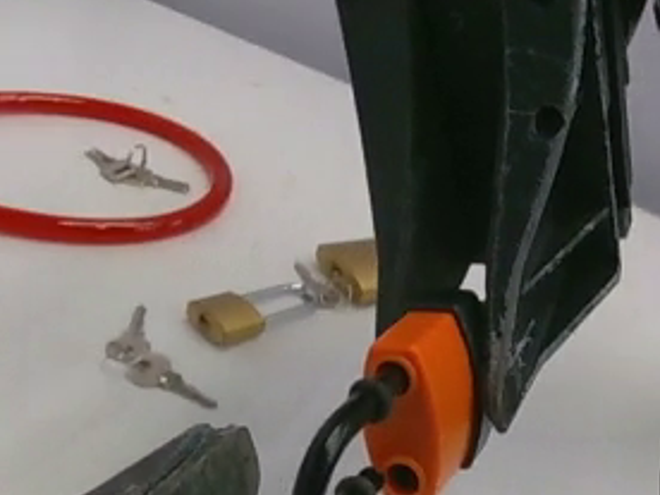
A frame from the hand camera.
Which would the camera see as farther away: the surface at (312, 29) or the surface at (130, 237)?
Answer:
The surface at (312, 29)
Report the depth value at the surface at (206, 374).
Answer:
445 mm
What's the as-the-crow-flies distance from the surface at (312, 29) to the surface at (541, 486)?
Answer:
552 mm
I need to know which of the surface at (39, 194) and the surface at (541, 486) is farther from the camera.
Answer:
The surface at (39, 194)
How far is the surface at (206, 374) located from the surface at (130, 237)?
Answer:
115 mm
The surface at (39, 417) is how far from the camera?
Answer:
401 mm
